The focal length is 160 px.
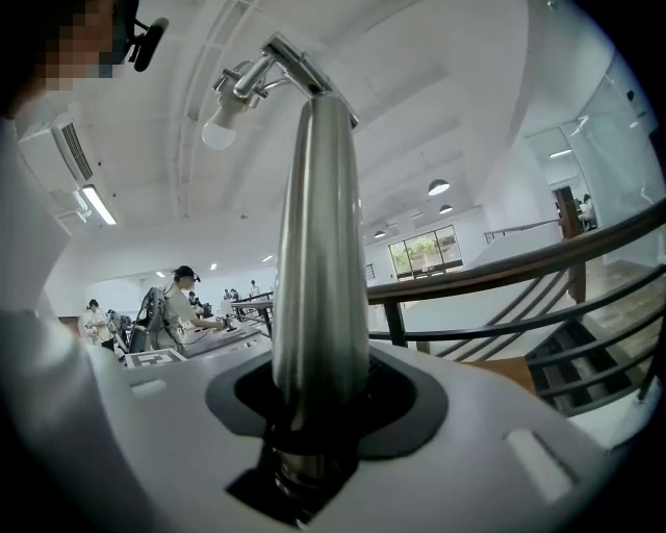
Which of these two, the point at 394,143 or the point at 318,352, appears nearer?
the point at 318,352

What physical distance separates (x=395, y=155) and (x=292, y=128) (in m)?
2.454

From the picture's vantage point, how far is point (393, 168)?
3627mm

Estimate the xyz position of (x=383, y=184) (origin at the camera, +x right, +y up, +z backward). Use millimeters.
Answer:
(1531, 2338, -4271)

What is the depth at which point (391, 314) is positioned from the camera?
0.621m

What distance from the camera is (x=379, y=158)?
329.0cm

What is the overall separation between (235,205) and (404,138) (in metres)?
4.307

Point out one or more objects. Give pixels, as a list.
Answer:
- bulb (221, 129)

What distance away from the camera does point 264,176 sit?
303.9cm

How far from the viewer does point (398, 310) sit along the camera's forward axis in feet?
1.978

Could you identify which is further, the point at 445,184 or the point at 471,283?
the point at 445,184

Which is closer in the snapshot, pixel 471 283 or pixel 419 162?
pixel 471 283

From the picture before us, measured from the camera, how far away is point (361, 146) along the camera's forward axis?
288.0cm

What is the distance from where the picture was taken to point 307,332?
0.213ft

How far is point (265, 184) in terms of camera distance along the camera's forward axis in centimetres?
330.2

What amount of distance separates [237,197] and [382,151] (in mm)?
3571

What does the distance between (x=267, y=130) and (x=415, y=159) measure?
11.312ft

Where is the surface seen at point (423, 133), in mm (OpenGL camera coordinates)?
(1953, 2782, -2526)
